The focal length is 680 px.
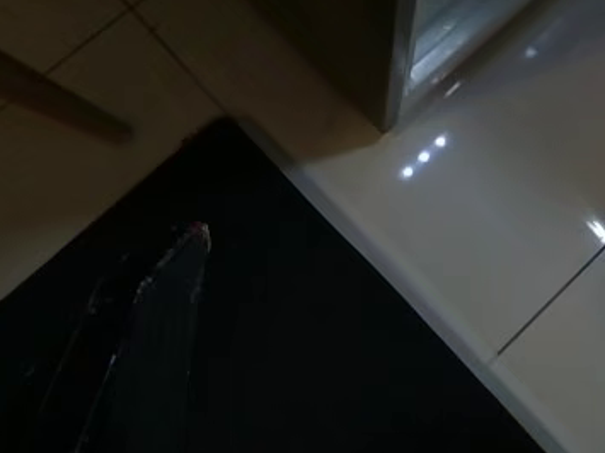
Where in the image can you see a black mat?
(311, 389)

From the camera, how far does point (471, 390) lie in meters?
0.64

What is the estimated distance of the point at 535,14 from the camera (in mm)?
707

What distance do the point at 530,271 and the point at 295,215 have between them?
0.777 ft

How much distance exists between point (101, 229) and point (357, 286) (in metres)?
0.27

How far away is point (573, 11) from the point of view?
710mm

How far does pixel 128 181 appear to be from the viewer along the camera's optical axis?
719 millimetres

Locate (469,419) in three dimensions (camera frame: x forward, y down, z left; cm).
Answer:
(63.5, 17.8, -15.4)

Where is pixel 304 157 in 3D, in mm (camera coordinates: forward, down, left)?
(697, -71, -3)

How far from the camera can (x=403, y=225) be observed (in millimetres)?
673

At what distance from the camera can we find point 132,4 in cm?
77.2

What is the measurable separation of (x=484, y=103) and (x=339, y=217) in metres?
0.19

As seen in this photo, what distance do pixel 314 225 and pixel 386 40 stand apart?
10.22 inches

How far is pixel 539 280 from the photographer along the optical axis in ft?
2.15

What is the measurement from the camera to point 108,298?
8.5 centimetres
